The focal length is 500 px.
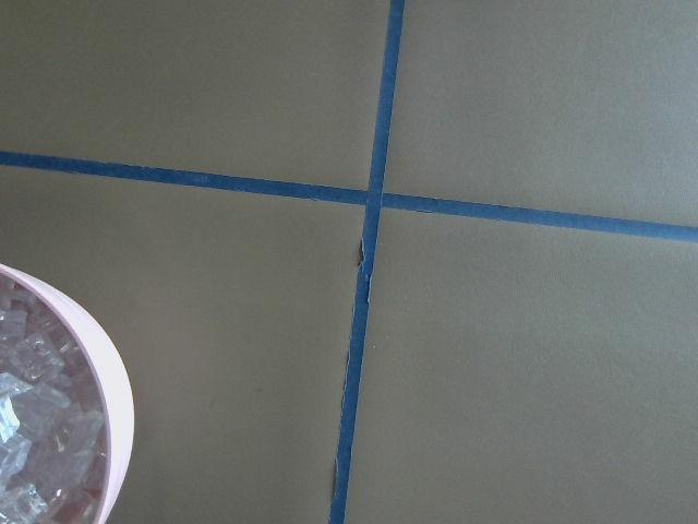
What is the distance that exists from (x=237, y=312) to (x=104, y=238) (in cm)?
10.7

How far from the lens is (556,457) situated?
13.42 inches

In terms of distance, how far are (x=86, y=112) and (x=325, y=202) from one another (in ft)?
0.592

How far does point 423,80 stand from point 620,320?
0.700 feet

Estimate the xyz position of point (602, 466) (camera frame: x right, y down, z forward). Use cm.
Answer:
(17.0, 13.9, 34.0)

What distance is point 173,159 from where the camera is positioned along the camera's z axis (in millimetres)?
353

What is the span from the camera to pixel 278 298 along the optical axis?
0.348 metres

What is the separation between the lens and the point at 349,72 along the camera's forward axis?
35.4cm

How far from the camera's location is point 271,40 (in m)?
0.355

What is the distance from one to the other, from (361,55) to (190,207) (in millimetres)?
161

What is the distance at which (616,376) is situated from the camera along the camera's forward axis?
343 mm

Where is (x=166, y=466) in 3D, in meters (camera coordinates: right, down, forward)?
(-0.126, 0.141, 0.344)

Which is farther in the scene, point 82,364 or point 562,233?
point 562,233

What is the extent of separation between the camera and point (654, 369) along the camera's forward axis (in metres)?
0.342

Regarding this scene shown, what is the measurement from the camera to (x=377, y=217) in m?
0.349

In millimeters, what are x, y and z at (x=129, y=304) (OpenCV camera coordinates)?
(-153, 30, 349)

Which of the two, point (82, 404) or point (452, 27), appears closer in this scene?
point (82, 404)

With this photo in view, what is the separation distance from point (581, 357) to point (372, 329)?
0.472ft

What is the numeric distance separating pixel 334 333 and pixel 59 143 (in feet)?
0.771

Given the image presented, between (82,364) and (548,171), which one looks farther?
(548,171)

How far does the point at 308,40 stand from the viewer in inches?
13.98
